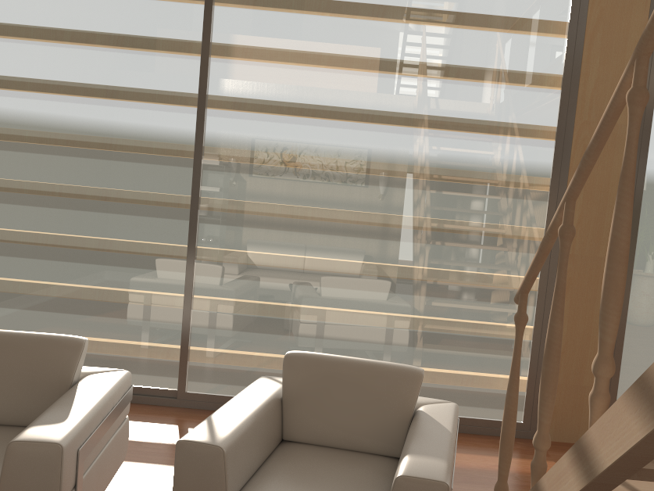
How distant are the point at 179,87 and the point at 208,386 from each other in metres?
1.82

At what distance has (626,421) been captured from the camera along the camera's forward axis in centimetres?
141

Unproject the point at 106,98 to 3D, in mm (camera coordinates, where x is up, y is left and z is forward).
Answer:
(881, 1317, 4221)

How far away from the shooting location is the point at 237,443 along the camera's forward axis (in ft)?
7.60

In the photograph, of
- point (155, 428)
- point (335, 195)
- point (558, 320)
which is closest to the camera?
point (558, 320)

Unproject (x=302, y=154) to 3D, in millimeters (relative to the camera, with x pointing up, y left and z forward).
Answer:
(544, 144, 4165)

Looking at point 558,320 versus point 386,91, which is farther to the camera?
point 386,91

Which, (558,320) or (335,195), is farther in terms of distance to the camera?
(335,195)

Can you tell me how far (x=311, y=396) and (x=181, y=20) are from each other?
98.8 inches

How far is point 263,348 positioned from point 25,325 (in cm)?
148

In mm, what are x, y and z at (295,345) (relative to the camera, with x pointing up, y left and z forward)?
(-612, 191, 4253)

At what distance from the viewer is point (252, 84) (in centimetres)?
415

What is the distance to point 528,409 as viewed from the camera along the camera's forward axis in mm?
4217

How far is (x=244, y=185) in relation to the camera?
419cm

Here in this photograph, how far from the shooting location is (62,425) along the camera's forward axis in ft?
7.46

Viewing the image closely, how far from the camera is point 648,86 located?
4.04 meters

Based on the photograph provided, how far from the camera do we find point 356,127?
4140 mm

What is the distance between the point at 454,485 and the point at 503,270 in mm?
1341

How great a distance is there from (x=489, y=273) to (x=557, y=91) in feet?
3.78

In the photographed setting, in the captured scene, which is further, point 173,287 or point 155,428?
point 173,287

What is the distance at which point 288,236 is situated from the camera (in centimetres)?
421

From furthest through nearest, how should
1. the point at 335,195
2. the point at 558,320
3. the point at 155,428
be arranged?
the point at 335,195 → the point at 155,428 → the point at 558,320

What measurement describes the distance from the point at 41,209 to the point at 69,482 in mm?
2458
